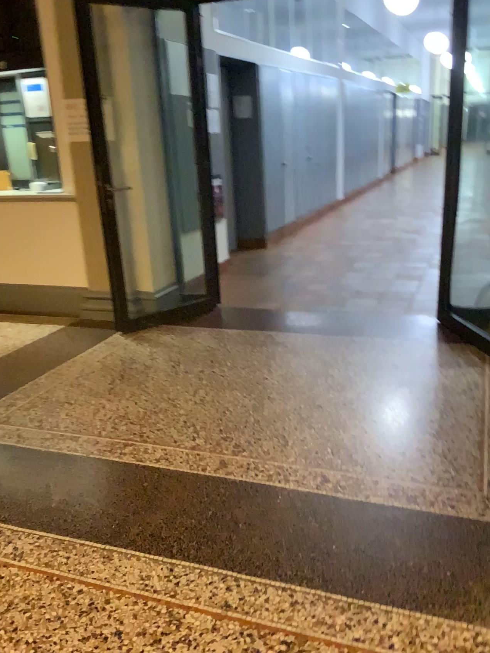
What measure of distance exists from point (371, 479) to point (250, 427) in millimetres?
713

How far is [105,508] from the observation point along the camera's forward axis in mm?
2403

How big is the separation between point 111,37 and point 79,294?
1.91 meters

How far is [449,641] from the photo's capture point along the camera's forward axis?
5.60 ft

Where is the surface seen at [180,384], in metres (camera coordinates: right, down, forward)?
(-0.37, 0.34, 3.57)

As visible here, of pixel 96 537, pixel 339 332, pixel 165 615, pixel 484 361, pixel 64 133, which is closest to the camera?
pixel 165 615

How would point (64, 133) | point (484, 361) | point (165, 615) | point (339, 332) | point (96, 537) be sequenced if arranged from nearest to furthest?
point (165, 615)
point (96, 537)
point (484, 361)
point (339, 332)
point (64, 133)

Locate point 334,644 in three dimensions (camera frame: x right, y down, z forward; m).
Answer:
(0.25, 0.89, 1.72)

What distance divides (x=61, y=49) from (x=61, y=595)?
155 inches

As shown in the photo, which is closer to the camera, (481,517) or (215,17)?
(481,517)

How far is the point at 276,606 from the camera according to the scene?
6.09 feet

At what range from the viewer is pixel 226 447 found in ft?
9.36

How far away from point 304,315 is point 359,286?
0.67 m

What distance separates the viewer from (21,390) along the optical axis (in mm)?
3621

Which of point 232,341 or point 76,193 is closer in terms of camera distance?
point 232,341

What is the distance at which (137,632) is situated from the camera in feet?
5.87

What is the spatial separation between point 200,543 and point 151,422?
105cm

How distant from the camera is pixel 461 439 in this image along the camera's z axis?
281cm

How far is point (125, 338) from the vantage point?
4415 millimetres

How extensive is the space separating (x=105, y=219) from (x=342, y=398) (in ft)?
7.82

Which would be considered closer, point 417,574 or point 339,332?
point 417,574

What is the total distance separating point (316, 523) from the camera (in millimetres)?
2256

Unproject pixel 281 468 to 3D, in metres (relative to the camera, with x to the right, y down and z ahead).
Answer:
(0.16, 0.61, 2.66)
